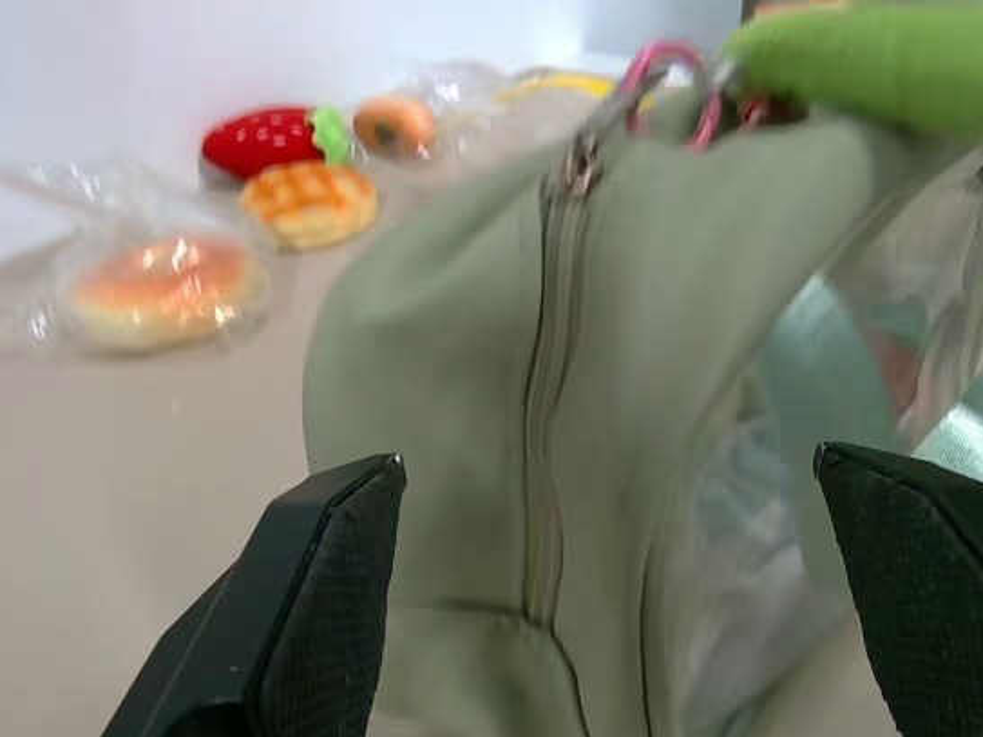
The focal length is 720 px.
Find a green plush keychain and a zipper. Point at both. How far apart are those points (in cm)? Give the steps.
Green plush keychain: at (965, 67), depth ≈ 11.2 cm
Zipper: at (567, 189), depth ≈ 12.4 cm
Gap in the image plane ≈ 6.5 cm
Depth gap = 12.4 − 11.2 = 1.2 cm
Total distance = √(gap in the image plane² + depth gap²) = √(6.5² + 1.2²) = 6.6 cm
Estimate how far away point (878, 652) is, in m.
0.086
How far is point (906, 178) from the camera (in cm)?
12.1
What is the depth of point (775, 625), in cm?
18.5
